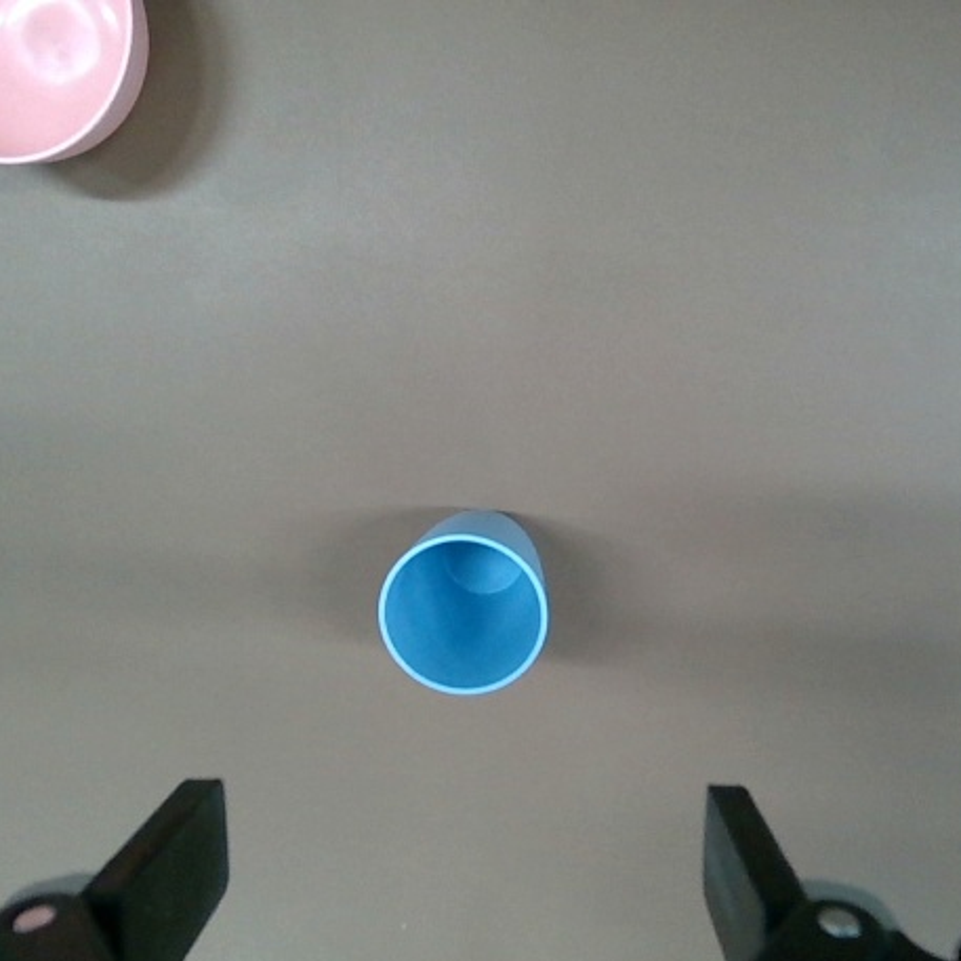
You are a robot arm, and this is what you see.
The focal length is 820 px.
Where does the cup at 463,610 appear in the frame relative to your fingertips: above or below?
above
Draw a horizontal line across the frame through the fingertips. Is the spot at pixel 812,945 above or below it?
below
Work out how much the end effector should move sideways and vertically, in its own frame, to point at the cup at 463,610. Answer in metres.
0.022 metres left and 0.033 metres down
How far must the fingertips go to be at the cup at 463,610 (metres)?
0.300 metres
